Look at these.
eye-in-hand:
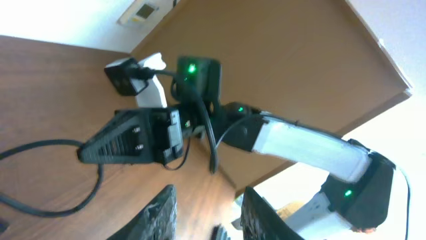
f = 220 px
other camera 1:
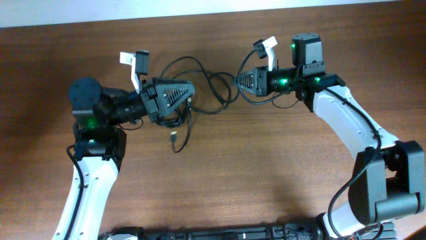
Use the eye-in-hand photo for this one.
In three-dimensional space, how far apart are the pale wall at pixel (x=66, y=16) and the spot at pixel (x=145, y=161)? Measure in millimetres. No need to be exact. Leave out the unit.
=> 546
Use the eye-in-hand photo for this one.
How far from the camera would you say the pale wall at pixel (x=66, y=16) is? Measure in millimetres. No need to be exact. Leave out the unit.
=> 575
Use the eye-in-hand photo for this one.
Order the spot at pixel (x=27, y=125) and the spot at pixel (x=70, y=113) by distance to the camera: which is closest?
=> spot at pixel (x=27, y=125)
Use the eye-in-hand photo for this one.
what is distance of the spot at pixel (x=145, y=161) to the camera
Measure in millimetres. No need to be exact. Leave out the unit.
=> 270
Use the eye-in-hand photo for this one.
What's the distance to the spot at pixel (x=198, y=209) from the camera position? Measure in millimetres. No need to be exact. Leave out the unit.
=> 685
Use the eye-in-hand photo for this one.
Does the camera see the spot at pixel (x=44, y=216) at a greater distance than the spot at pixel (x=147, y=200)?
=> No
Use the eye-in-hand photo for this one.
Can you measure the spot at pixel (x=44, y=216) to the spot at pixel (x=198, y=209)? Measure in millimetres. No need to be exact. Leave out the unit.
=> 427
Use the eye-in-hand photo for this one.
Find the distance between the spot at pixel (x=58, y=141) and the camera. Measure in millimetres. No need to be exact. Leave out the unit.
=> 445
